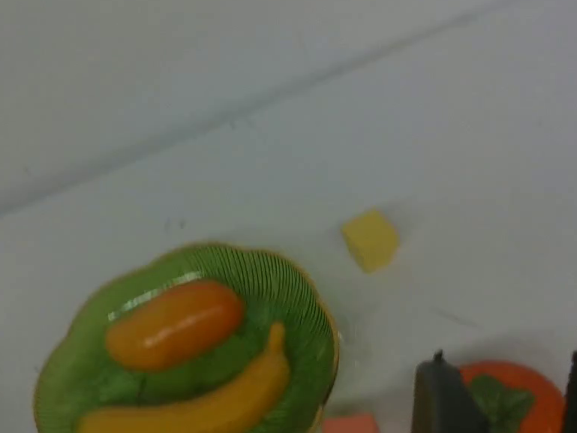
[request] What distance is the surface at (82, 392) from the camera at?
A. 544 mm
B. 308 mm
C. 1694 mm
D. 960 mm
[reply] A.
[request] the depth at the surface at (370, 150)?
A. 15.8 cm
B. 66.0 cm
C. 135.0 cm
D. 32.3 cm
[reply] B.
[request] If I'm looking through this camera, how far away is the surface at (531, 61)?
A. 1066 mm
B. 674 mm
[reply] B.
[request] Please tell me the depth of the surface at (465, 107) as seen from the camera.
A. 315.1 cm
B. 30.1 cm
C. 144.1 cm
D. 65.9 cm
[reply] D.
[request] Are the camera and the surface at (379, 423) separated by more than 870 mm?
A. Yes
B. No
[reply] B.
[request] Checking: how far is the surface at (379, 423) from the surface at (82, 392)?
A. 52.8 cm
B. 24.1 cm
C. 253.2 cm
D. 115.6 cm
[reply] B.
